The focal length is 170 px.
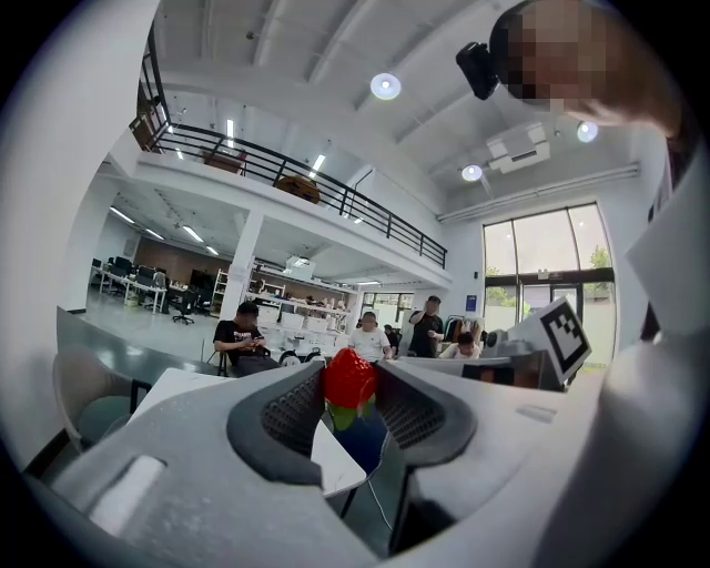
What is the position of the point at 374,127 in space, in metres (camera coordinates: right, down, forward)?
(0.577, -4.213, 3.574)

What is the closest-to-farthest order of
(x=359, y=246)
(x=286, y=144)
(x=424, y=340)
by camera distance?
(x=424, y=340) → (x=359, y=246) → (x=286, y=144)

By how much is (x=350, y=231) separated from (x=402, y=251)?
1.37 meters

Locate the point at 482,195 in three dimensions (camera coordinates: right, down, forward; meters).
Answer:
(4.161, -2.786, 4.280)

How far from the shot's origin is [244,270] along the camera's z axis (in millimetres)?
2107

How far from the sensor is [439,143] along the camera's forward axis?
135.21 inches

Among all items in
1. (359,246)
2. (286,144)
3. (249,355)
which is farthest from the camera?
(286,144)

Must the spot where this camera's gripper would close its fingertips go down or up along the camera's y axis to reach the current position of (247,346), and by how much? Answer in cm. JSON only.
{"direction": "down", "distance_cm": 54.7}

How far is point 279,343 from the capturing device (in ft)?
8.98

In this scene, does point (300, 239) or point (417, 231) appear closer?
point (300, 239)

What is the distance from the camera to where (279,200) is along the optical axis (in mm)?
2295

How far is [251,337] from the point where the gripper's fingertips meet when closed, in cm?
178.5

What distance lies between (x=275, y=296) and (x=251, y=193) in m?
1.63

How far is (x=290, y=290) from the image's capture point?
6.32 metres

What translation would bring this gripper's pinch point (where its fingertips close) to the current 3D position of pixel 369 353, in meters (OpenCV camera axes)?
(0.203, 0.849, 1.896)

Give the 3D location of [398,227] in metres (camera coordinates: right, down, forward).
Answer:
(1.177, -1.393, 4.130)

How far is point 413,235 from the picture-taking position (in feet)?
13.97

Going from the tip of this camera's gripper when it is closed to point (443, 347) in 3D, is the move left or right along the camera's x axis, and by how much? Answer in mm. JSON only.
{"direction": "right", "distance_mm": 2045}

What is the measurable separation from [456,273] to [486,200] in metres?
2.58

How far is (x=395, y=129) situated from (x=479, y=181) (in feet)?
10.01

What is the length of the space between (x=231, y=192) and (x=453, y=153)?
534.8cm

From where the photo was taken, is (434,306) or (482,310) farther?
(482,310)

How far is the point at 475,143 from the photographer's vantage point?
3.01 m

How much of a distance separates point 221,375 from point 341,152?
5.73 meters

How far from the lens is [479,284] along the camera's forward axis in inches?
163.38

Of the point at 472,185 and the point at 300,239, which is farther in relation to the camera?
the point at 472,185

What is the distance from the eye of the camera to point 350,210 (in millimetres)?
3388
